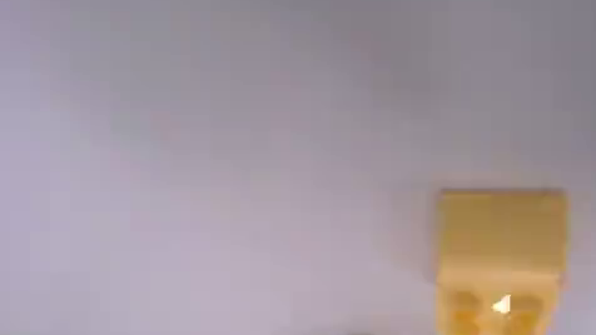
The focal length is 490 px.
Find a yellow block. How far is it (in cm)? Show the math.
Position in the image: (500, 238)
Edge pixels: (437, 271), (564, 271)
Apparent size = 564 - 437 = 127 px
Physical size ≈ 3.2 cm
Depth = focal length × physical size / apparent size = 490 × 3.2 / 127 = 12.3 cm
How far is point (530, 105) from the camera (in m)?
0.104
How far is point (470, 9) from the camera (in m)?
0.090
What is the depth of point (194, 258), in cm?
17.2
